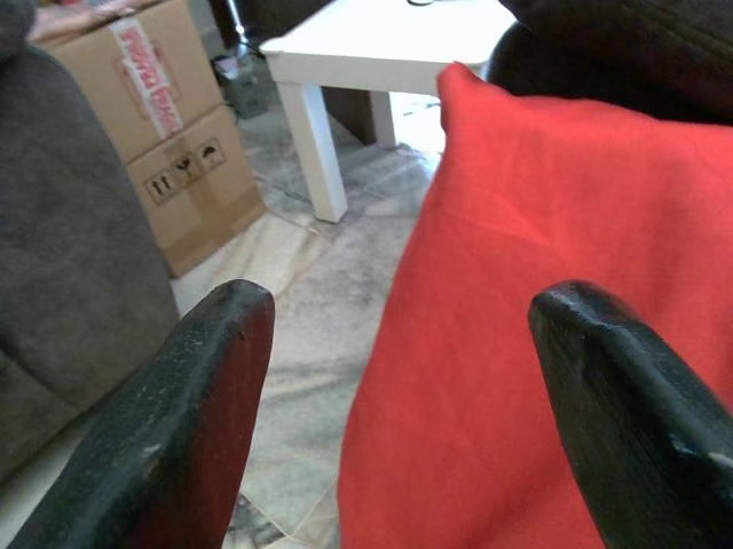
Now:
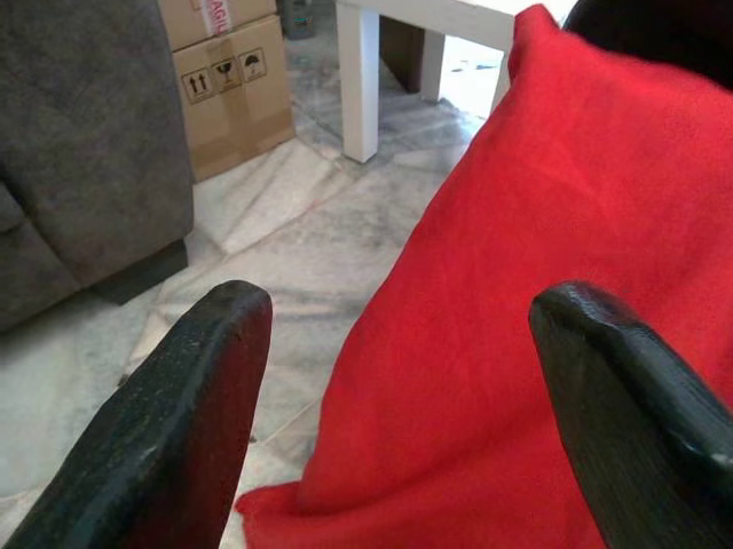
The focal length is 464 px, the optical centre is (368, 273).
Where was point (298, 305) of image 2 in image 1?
[300, 380]
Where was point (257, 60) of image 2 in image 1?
[213, 149]
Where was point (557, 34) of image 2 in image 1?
[477, 90]
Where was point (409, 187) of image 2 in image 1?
[386, 236]
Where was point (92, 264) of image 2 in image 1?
[85, 388]
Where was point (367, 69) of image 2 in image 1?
[319, 135]
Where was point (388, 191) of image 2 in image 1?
[367, 245]
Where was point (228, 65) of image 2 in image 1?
[187, 161]
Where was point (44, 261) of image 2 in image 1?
[35, 397]
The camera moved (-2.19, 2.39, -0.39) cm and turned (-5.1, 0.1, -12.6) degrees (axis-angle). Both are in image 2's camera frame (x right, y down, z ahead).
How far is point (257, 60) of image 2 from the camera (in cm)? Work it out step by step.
In image 1: (213, 149)
Lens distortion: small
With the camera's turn undone = (213, 149) rotated by (5.1, -0.1, 12.6) degrees = (244, 71)
Parallax in x = 244 − 257 = -13 px
Pixels from centre = 244 − 368 = -124 px
Depth = (focal length × move right − pixels from centre × move ahead) / parallax = (464 × (-2.19) − (-124) × (-0.39)) / (-13) = (-1016.16 − 48.36) / (-13) = -1064.52 / (-13) = 81.9 cm
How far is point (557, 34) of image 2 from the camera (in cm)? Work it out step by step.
In image 1: (477, 90)
Lens distortion: small
With the camera's turn undone = (477, 90) rotated by (5.1, -0.1, 12.6) degrees = (524, 71)
Parallax in y = 71 − 34 = 37 px
Pixels from centre = 71 − 273 = -202 px
Depth = (focal length × move down − pixels from centre × move ahead) / parallax = (464 × 2.39 − (-202) × (-0.39)) / 37 = (1108.96 − 78.78) / 37 = 1030.18 / 37 = 27.8 cm
